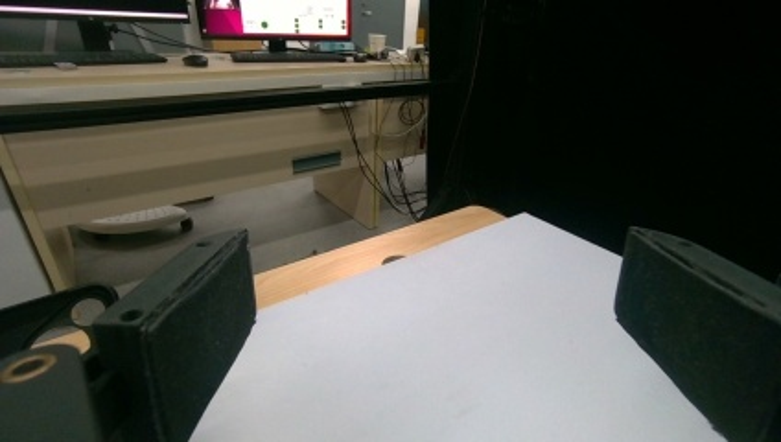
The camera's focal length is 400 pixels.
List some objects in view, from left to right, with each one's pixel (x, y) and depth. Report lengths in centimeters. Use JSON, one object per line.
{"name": "black keyboard", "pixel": [78, 58], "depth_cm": 124.9}
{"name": "white office desk", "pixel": [81, 144], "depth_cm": 112.3}
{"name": "black computer mouse", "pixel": [196, 59], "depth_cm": 129.1}
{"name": "black keyboard", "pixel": [236, 56], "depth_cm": 146.7}
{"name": "white cup", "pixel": [376, 43], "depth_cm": 188.4}
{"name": "white office desk", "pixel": [503, 330], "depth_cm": 41.4}
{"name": "black curtain", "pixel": [594, 120], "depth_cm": 129.4}

